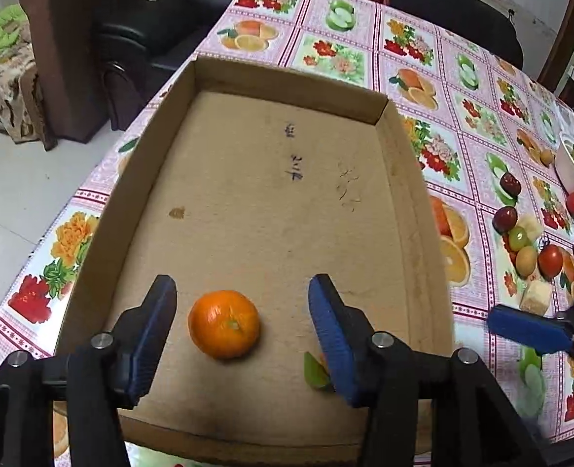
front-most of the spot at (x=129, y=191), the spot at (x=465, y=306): the spot at (x=129, y=191)
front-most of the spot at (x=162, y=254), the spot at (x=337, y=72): the spot at (x=162, y=254)
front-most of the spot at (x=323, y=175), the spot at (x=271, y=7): the spot at (x=323, y=175)
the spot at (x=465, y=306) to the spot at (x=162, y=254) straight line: 23.2 centimeters
